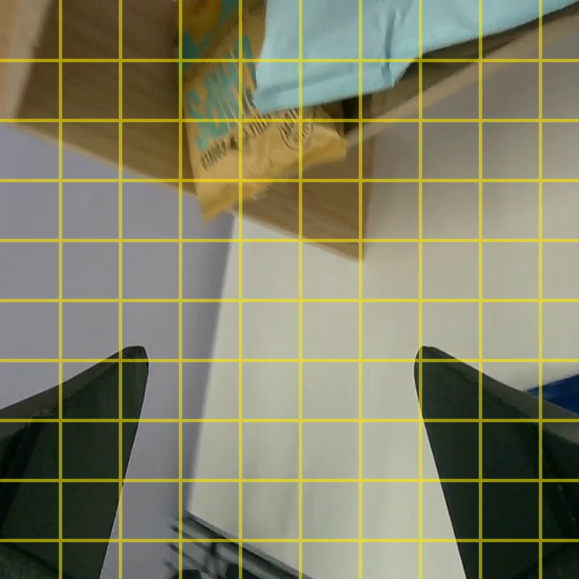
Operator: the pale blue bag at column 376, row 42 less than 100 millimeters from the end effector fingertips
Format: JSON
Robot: {"value": false}
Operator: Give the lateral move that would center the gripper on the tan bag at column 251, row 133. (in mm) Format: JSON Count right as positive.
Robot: {"right_mm": -24}
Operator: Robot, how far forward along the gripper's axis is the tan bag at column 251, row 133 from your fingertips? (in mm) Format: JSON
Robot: {"value_mm": 261}
